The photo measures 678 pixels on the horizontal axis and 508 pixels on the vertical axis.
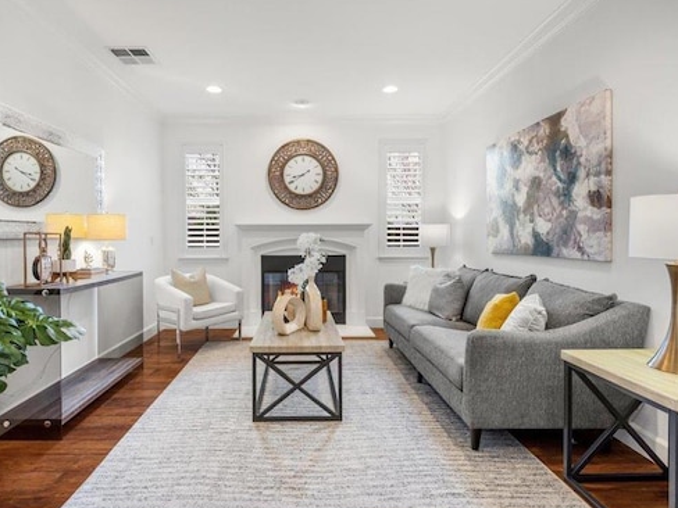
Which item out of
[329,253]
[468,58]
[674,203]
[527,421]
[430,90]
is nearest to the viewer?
[674,203]

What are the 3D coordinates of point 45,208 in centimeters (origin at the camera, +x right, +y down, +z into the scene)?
(-213, -33, 299)

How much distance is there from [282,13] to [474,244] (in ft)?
10.6

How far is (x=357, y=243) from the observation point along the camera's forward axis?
586cm

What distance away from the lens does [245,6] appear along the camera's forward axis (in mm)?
2947

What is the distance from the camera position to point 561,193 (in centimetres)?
333

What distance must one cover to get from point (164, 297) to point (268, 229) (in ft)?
5.44

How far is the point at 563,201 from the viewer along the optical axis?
331cm

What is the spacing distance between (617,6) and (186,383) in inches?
157

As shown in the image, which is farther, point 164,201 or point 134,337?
point 164,201

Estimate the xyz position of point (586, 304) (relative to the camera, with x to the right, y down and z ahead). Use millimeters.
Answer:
(1454, 297, 2768)

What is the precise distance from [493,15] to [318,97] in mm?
2200

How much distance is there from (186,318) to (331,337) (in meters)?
2.07

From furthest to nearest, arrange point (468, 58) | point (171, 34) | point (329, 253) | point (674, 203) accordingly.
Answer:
point (329, 253), point (468, 58), point (171, 34), point (674, 203)

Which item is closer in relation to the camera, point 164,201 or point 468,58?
point 468,58

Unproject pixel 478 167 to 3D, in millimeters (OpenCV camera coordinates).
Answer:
(1499, -950, 4931)

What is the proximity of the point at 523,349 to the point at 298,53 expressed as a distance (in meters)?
2.91

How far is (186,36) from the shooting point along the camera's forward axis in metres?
3.37

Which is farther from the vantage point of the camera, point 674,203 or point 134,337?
point 134,337

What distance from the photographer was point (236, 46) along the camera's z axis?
11.7ft

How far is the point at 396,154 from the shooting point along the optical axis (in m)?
6.04

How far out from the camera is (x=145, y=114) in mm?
5052

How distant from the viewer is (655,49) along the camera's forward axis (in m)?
2.54
